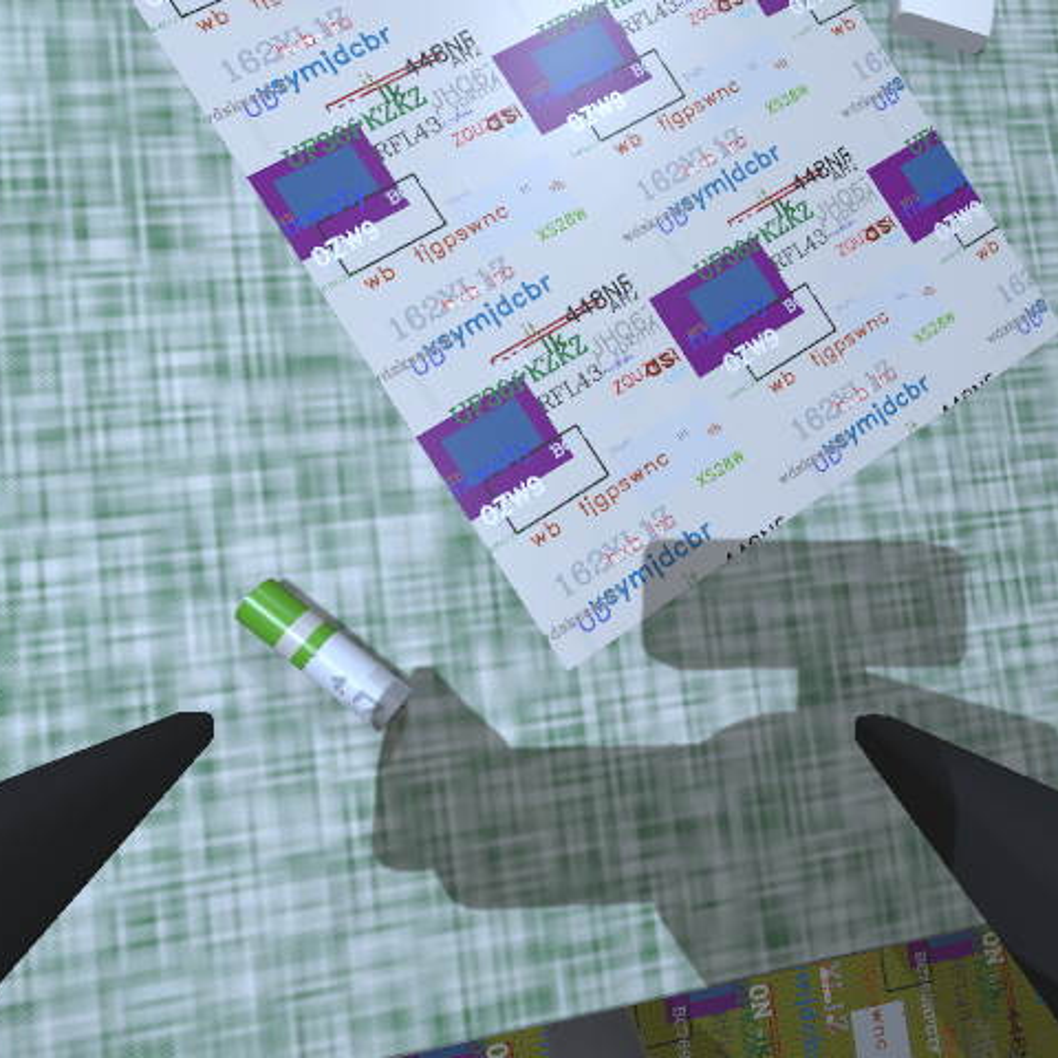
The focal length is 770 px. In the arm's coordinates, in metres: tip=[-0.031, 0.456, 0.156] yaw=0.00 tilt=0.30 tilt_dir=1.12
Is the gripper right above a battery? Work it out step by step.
Battery: pixel (322, 653)
Spot straight below the gripper: (501, 672)
Error right in the picture ≈ -0.049 m
Error up in the picture ≈ 0.007 m
Picture right, in the arm's axes = (cos(yaw), sin(yaw)) = (cos(0.00), sin(0.00)) = (1.000, 0.000)
Picture up, in the arm's axes = (-sin(yaw), cos(yaw)) = (0.000, 1.000)
Move = error right * picture right + error up * picture up = -0.049 * (1.000, 0.000) + 0.007 * (0.000, 1.000) = (-0.049, 0.007) m
Goal = tip + move = (-0.031, 0.456) + (-0.049, 0.007) = (-0.080, 0.463) m
Length of the move = sqrt((-0.049)^2 + 0.007^2) = 0.049 m
Lined up (within 0.02 m)? 0.049 >= 0.02, so no
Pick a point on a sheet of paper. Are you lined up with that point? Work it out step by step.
Sheet of paper: pixel (618, 258)
Spot straight below the gripper: (501, 672)
Error right in the picture ≈ 0.034 m
Error up in the picture ≈ 0.130 m
Picture right, in the arm's axes = (cos(yaw), sin(yaw)) = (cos(0.00), sin(0.00)) = (1.000, 0.000)
Picture up, in the arm's axes = (-sin(yaw), cos(yaw)) = (0.000, 1.000)
Move = error right * picture right + error up * picture up = 0.034 * (1.000, 0.000) + 0.130 * (0.000, 1.000) = (0.034, 0.130) m
Goal = tip + move = (-0.031, 0.456) + (0.034, 0.130) = (0.003, 0.586) m
Length of the move = sqrt(0.034^2 + 0.130^2) = 0.134 m
Lined up (within 0.02 m)? 0.134 >= 0.02, so no
